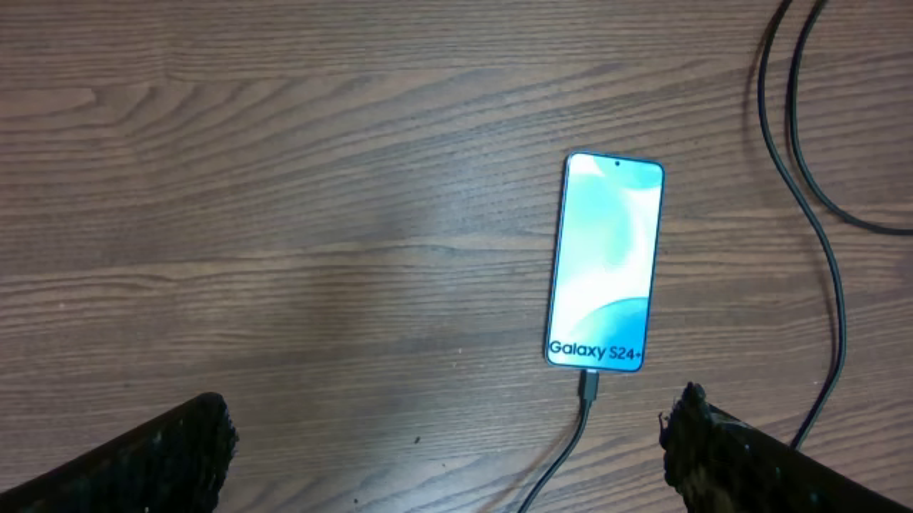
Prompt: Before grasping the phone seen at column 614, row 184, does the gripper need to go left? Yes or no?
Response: no

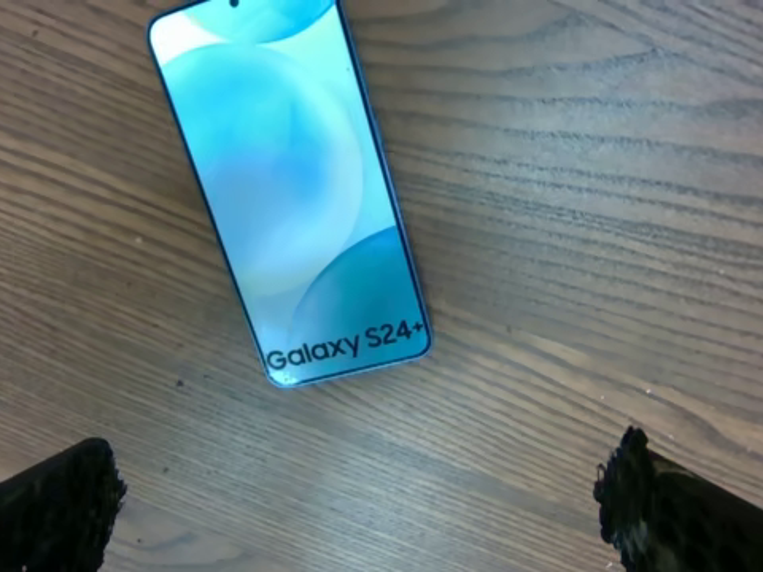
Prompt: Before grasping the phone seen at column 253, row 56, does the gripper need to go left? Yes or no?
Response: yes

